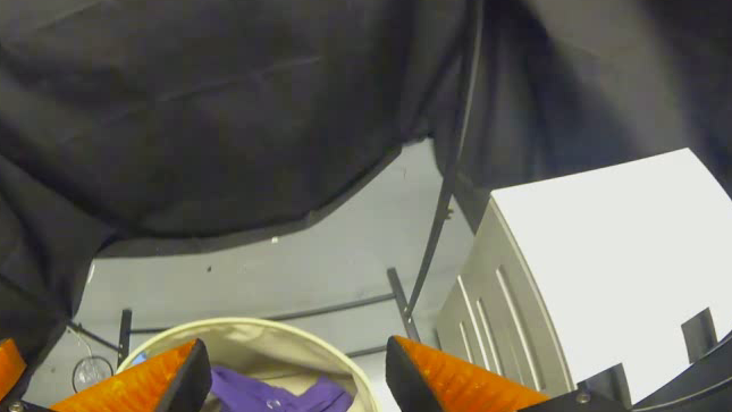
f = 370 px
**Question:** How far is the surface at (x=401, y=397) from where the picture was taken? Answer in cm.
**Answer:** Maybe 12.9 centimetres.

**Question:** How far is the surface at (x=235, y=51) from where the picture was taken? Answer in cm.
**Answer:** Maybe 78.1 centimetres.

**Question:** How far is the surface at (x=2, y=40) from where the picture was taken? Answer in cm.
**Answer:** Maybe 46.7 centimetres.

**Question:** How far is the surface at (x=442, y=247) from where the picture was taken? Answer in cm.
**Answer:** Maybe 100.4 centimetres.

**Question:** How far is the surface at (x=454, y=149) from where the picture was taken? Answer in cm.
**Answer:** Maybe 44.6 centimetres.

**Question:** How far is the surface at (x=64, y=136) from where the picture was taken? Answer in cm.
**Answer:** Maybe 68.1 centimetres.

